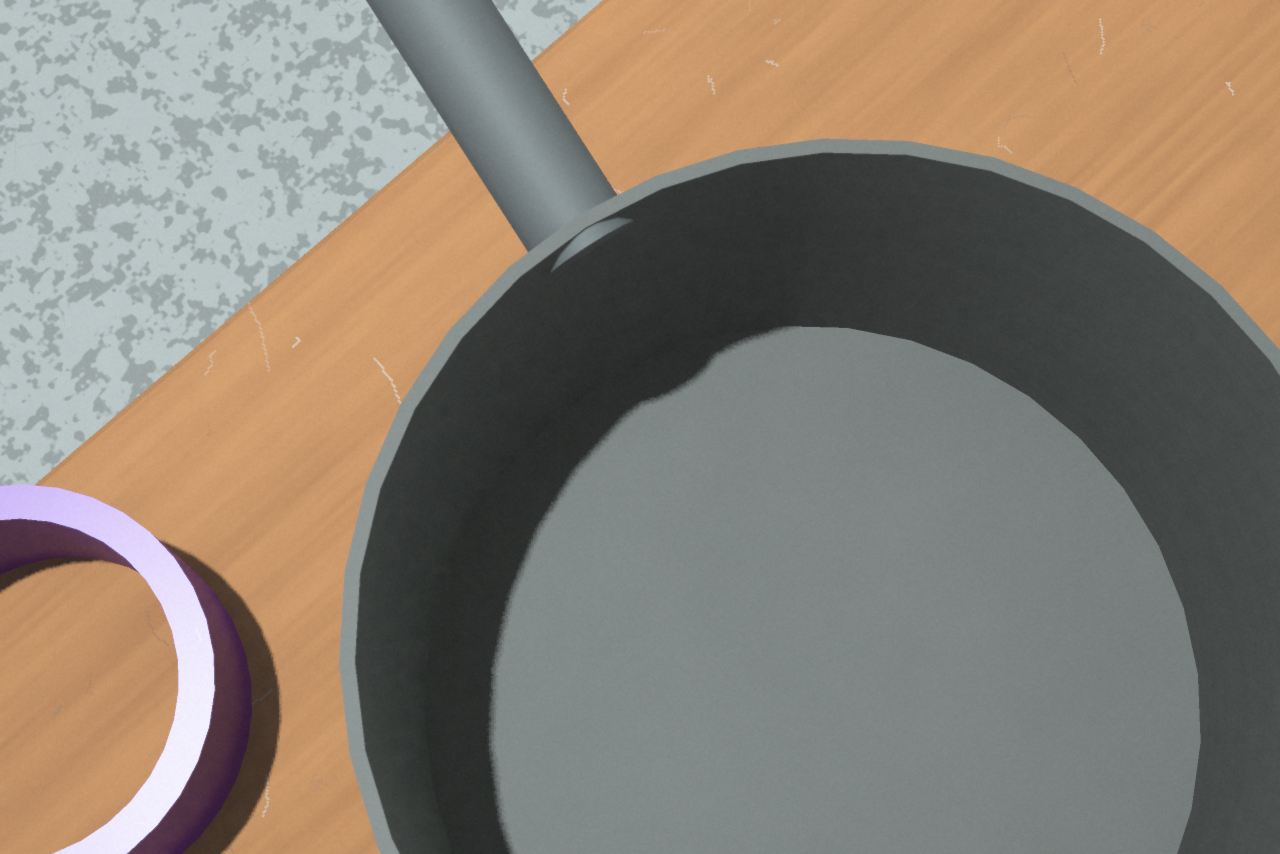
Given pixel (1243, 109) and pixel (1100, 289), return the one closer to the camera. pixel (1100, 289)
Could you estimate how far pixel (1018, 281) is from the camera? 461 millimetres
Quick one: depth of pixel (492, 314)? 410 millimetres
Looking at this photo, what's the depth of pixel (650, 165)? 536 millimetres
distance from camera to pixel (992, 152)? 538 millimetres
